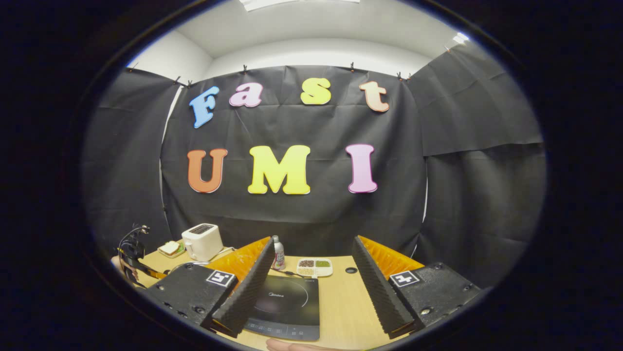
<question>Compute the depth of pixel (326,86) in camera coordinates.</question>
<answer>The camera is separated from pixel (326,86) by 90.1 cm.</answer>
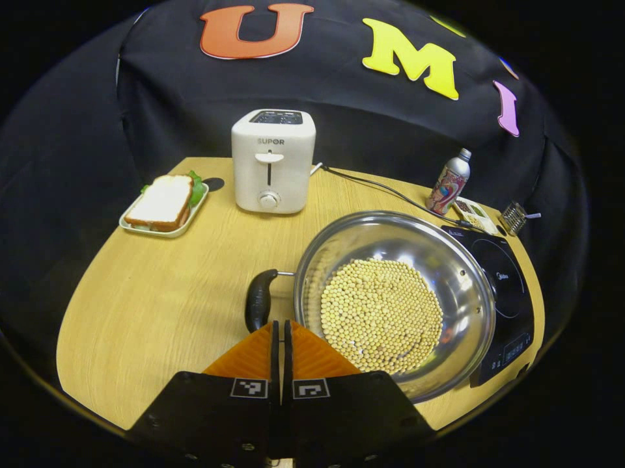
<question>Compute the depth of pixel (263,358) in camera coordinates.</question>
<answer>The camera is separated from pixel (263,358) by 9.0 cm.</answer>
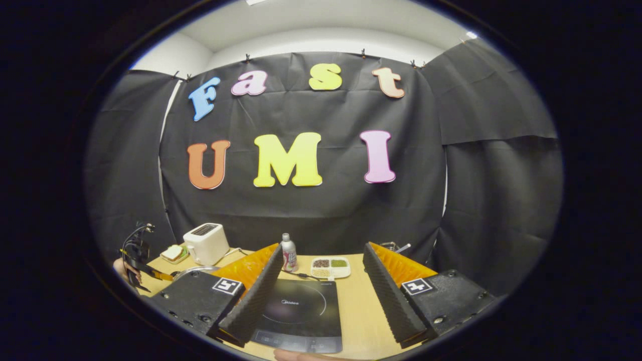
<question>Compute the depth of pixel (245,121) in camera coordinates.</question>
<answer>The camera is separated from pixel (245,121) by 77.9 cm.</answer>
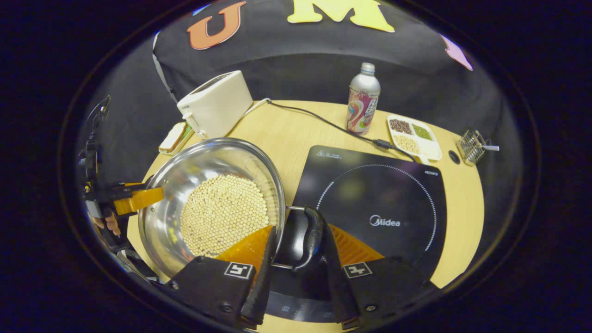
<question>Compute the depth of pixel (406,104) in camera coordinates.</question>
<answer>The camera is separated from pixel (406,104) by 39.8 cm.</answer>
